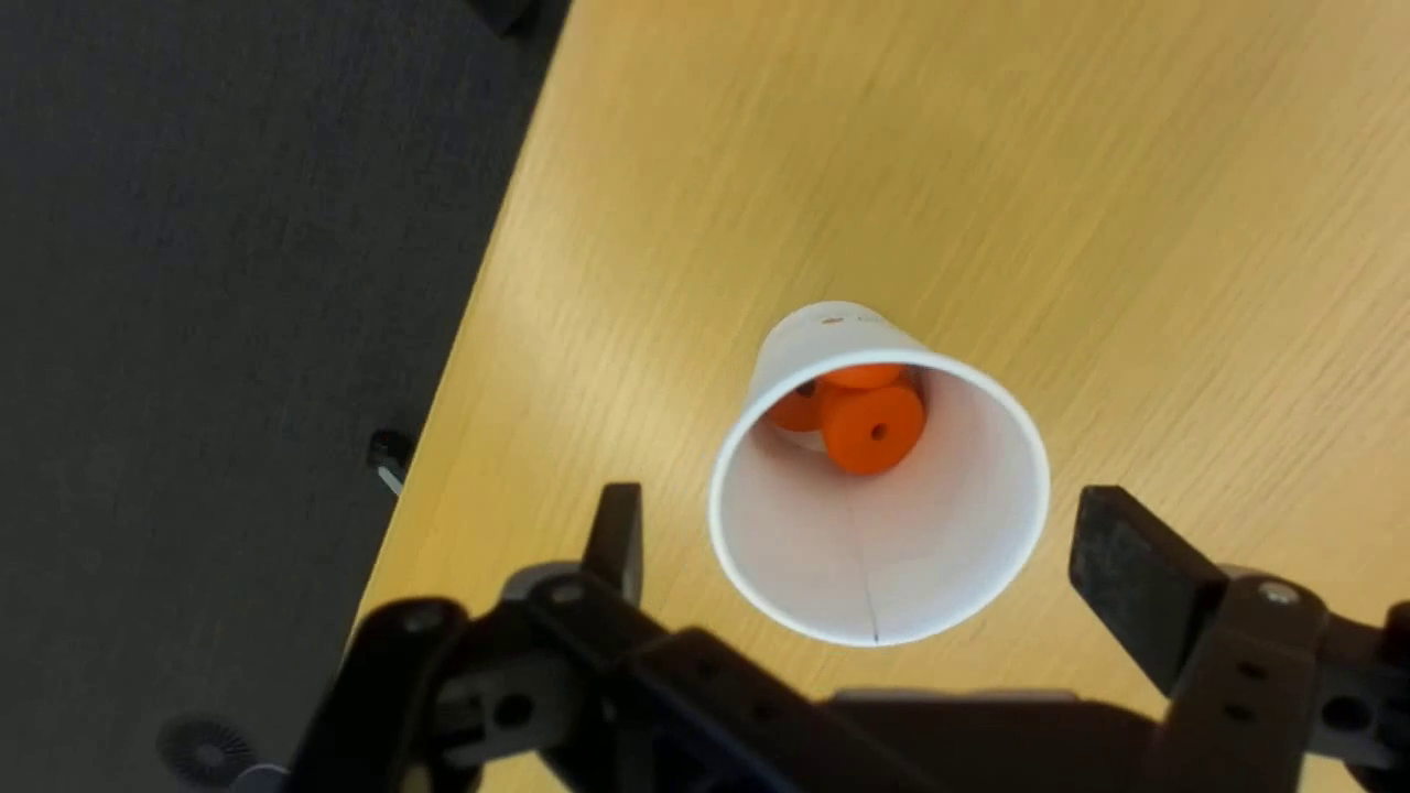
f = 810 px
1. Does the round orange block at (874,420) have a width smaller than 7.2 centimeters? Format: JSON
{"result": true}
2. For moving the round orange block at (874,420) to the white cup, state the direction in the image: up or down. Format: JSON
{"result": "down"}
